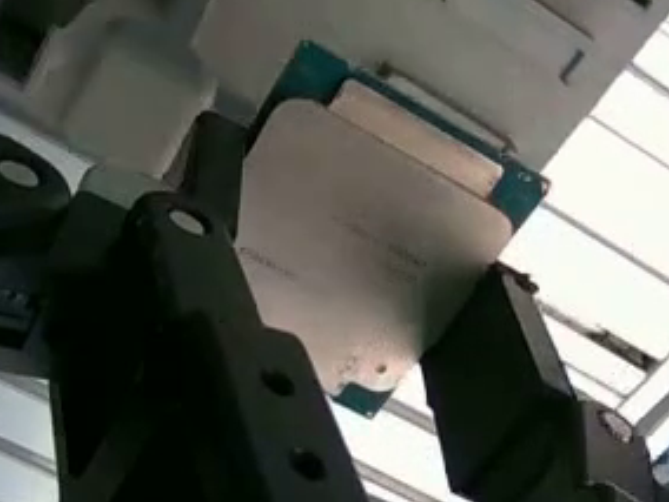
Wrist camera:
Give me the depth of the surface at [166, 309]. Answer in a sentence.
In this image, the depth of the surface at [166, 309] is roughly 9 cm.

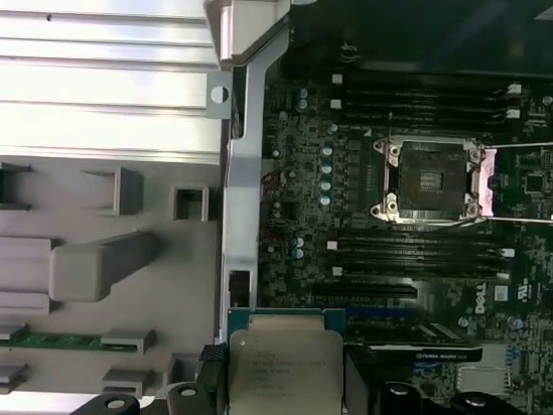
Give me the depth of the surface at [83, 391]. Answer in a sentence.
In this image, the depth of the surface at [83, 391] is roughly 35 cm.

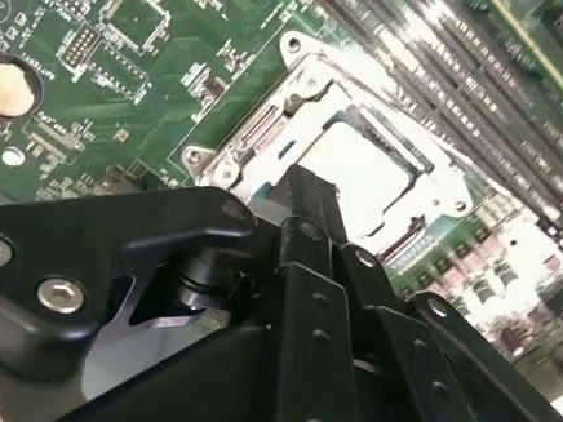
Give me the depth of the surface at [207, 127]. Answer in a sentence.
In this image, the depth of the surface at [207, 127] is roughly 20 cm.

